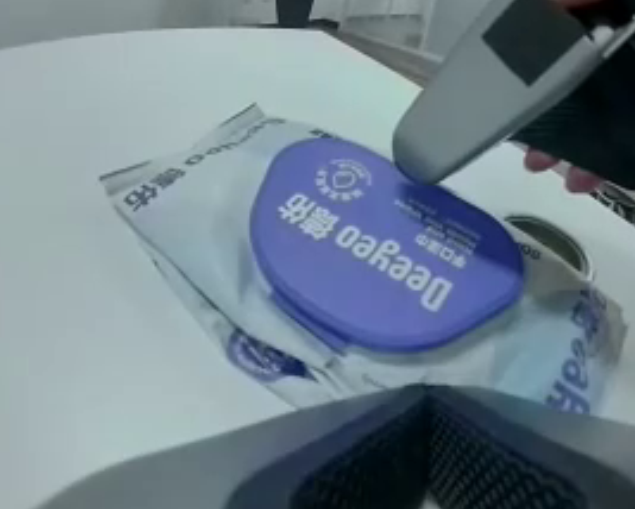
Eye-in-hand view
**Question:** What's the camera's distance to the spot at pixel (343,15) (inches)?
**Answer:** 157 in

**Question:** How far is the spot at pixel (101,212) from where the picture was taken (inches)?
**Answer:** 7 in

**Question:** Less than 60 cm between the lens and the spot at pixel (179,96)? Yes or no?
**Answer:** yes

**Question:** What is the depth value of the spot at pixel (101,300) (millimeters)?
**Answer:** 149 mm

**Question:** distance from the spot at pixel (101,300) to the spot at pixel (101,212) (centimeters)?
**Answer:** 6 cm

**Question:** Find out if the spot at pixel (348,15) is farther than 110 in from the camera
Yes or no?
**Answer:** yes

